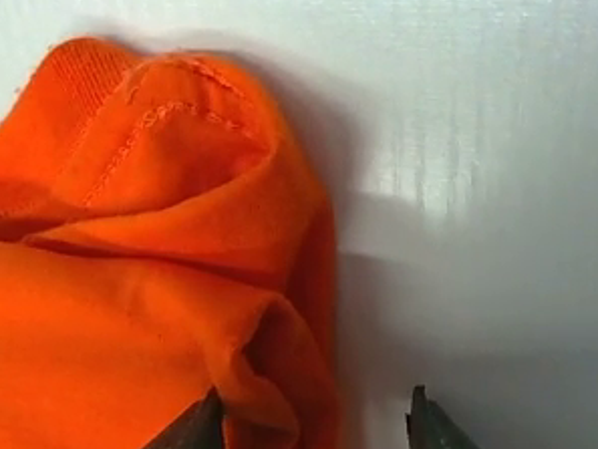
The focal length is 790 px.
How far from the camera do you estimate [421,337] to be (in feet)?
0.50

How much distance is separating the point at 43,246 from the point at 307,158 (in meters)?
0.06

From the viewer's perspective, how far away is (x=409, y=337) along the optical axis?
0.15 metres

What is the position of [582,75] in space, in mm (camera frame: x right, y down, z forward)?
(43, -22, 121)

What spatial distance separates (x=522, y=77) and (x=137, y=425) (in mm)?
108

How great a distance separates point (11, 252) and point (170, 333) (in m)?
0.04

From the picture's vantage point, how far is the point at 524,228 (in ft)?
0.44

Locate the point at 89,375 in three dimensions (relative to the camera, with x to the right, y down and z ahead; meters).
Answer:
(-0.046, 0.033, 0.174)

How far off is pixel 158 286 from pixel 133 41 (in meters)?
0.05

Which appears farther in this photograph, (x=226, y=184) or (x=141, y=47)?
(x=141, y=47)

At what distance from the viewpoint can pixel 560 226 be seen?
0.428 feet

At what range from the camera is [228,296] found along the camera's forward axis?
148mm

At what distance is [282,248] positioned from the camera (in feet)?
0.48

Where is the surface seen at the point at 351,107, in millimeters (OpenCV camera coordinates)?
(9, -21, 145)

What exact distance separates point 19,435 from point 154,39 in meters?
0.10

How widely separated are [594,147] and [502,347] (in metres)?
0.04

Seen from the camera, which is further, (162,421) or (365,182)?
(162,421)

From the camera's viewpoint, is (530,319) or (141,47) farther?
(141,47)

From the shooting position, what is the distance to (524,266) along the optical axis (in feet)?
0.45

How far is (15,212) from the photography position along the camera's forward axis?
19.0cm

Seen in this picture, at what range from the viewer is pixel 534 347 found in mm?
140
